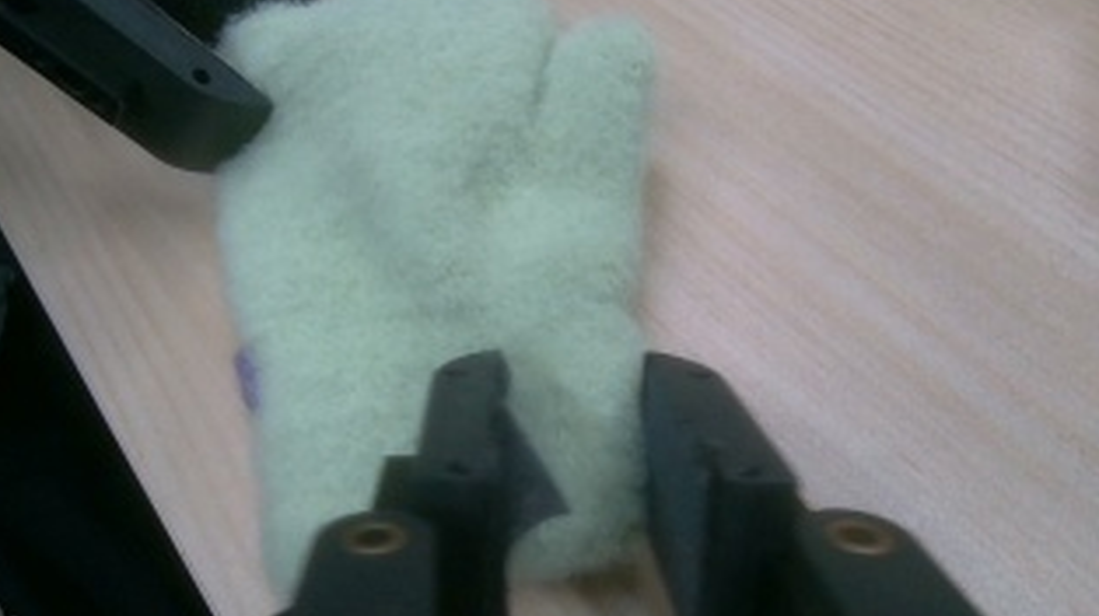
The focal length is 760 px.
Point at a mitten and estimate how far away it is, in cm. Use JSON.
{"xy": [442, 208], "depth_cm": 9.9}
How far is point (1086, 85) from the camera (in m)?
0.129
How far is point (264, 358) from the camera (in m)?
0.100
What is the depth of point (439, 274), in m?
0.096
